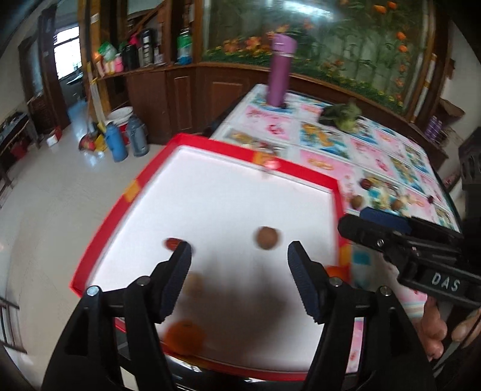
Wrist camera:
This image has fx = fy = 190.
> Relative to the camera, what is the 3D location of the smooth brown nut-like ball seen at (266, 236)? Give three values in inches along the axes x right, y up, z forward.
(1.1, -1.5, 7.2)
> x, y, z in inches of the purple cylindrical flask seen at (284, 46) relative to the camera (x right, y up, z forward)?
(4.8, 15.6, 13.9)
